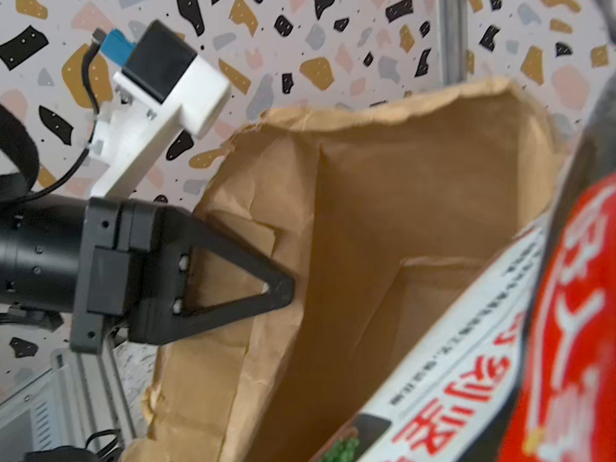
viewer distance to point (207, 70) = 21 centimeters
point (409, 367) depth value = 8 centimeters
est. distance point (409, 367) to point (16, 240) = 19 centimeters
